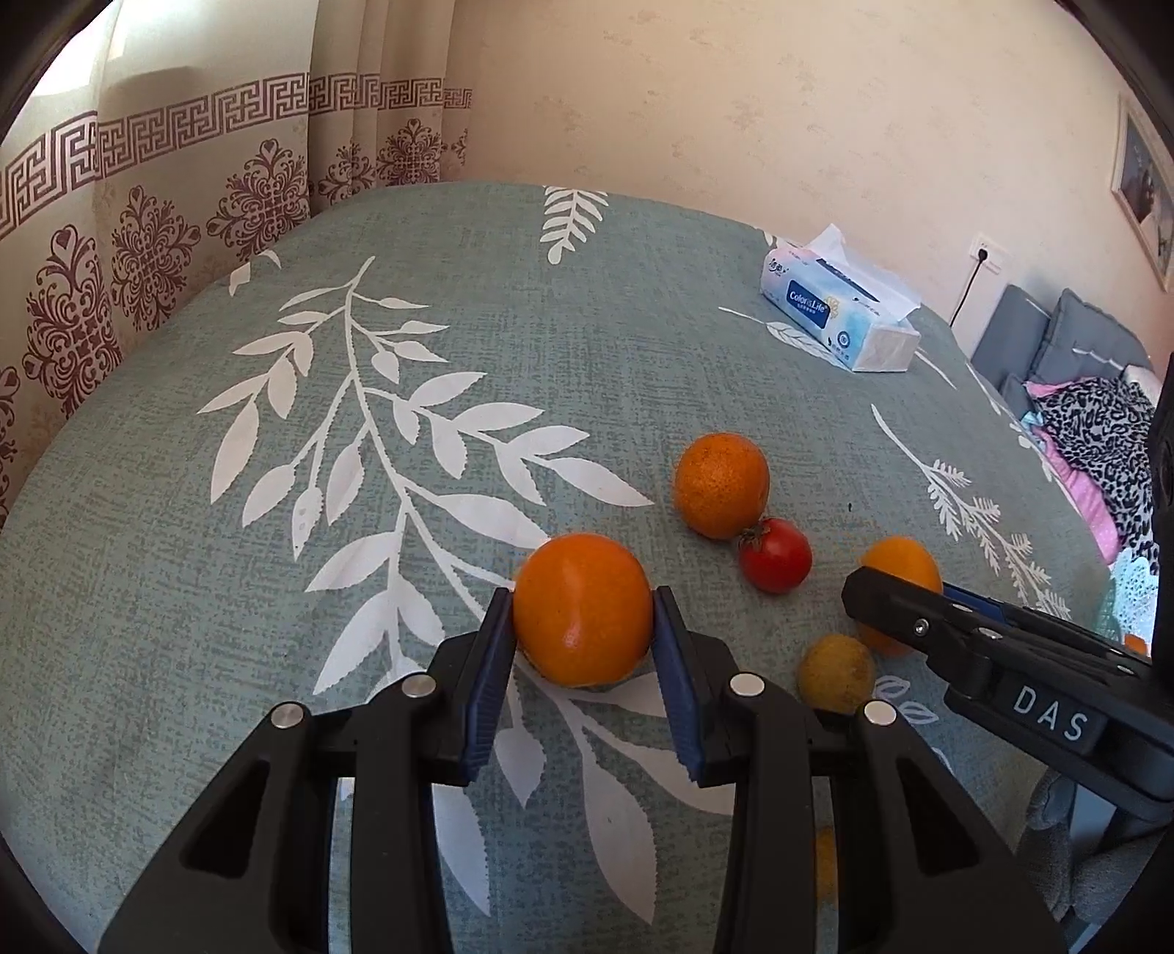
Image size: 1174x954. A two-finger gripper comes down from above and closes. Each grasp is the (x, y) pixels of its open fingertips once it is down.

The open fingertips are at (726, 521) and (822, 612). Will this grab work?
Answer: No

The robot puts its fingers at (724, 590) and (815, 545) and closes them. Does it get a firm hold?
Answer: Yes

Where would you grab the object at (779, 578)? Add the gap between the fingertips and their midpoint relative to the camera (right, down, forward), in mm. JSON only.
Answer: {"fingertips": [[674, 446], [797, 627]], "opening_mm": 86, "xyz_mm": [55, 16, 158]}

